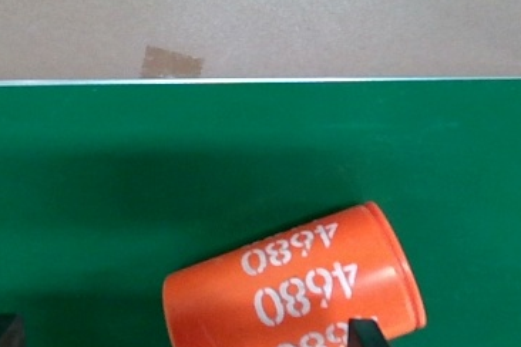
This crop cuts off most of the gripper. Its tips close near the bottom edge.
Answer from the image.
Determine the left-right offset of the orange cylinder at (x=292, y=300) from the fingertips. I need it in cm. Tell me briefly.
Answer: It's 3.2 cm right.
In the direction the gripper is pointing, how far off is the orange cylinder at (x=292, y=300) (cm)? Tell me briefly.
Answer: Looks like 1.6 cm.
